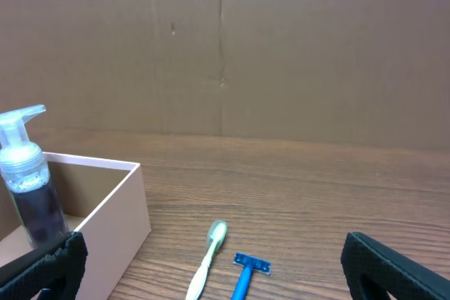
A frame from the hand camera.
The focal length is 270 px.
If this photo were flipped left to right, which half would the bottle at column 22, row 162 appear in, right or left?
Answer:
Right.
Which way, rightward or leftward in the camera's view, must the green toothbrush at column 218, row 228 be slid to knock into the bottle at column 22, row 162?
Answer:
Leftward.
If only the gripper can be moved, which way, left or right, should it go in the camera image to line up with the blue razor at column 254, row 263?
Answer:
Right.
